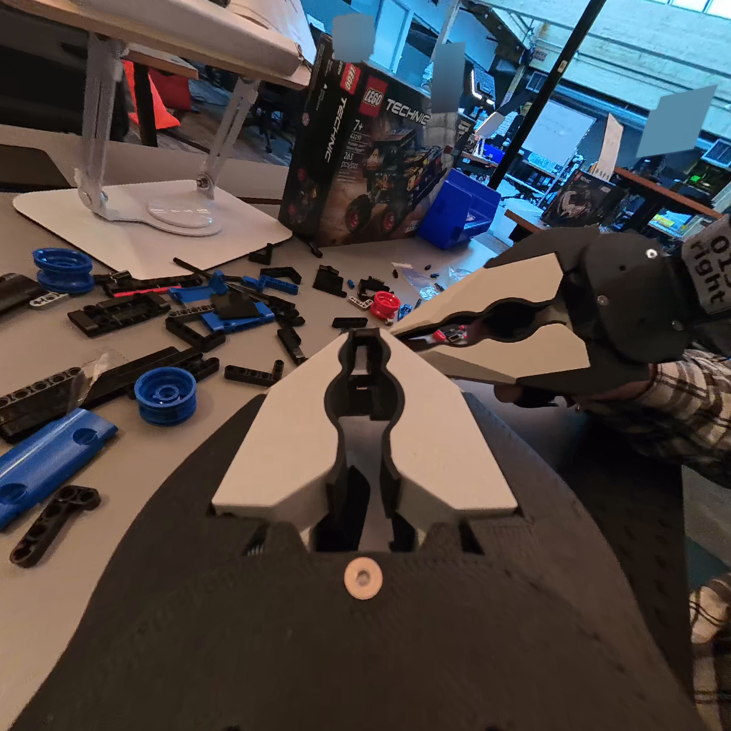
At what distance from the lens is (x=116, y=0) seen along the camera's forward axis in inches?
6.72

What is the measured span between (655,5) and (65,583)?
25.266 feet

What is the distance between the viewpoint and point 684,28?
415.6 cm

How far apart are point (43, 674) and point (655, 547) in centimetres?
34.2

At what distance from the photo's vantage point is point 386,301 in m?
0.350

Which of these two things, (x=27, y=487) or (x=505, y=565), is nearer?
(x=505, y=565)

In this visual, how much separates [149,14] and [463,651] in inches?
12.83

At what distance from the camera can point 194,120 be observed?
3109 millimetres

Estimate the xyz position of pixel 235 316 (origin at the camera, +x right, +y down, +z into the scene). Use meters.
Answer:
(-0.107, -0.040, 0.254)

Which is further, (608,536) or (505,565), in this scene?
(608,536)

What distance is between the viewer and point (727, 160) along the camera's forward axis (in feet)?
14.418

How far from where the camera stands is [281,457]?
2.92 inches

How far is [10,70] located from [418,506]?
1479 mm

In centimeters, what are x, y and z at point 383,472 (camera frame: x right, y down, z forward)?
(0.5, 2.8, 7.9)

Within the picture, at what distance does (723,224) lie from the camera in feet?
0.442

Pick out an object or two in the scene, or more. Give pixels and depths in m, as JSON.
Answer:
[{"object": "lego box", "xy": [367, 158], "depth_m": 0.363}, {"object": "red wheel", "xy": [385, 304], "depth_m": 0.333}, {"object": "grey table", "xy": [107, 537], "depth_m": 0.140}, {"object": "blue panel", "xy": [47, 463], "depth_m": 0.143}]

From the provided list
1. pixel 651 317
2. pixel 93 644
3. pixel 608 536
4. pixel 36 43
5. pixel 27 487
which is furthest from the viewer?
pixel 36 43

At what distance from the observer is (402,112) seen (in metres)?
0.350
